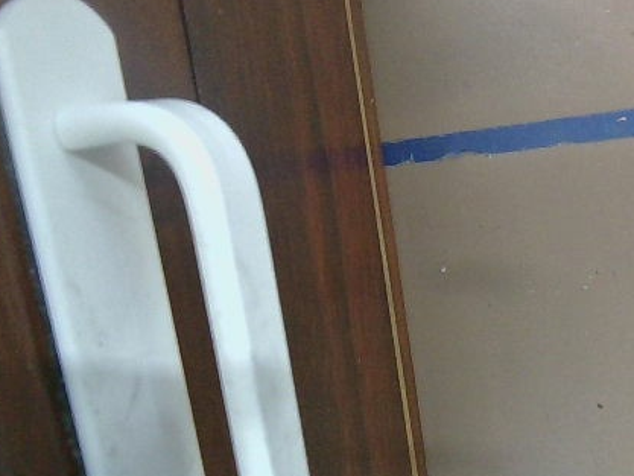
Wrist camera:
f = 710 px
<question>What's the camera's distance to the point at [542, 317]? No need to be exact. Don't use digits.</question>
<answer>twenty-six centimetres</answer>
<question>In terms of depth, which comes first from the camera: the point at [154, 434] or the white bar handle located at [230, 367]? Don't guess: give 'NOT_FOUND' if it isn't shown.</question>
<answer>the white bar handle located at [230, 367]</answer>
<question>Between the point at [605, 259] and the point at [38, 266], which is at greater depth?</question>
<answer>the point at [605, 259]</answer>
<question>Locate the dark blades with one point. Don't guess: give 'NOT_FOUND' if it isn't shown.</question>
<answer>NOT_FOUND</answer>
